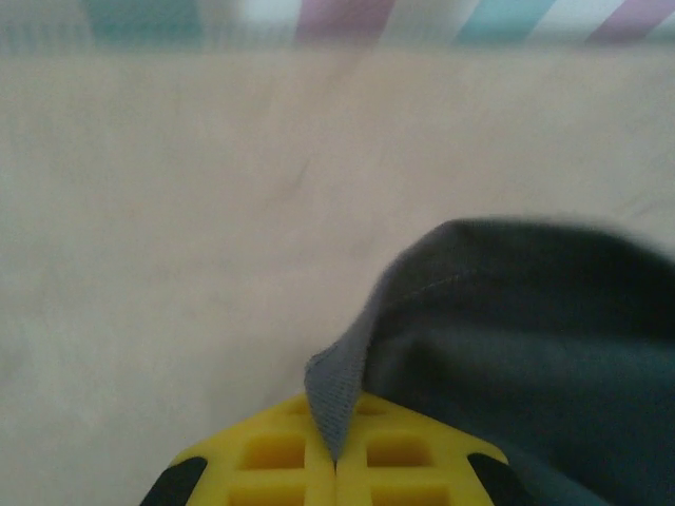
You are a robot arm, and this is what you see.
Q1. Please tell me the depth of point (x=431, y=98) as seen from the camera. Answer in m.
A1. 0.395 m

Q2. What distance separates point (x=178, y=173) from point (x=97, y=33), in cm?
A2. 14.7 cm

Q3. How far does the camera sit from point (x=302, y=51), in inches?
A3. 14.9 in

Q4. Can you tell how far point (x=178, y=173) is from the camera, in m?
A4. 0.328 m

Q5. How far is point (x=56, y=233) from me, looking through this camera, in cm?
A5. 29.9 cm

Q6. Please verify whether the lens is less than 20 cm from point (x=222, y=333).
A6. no

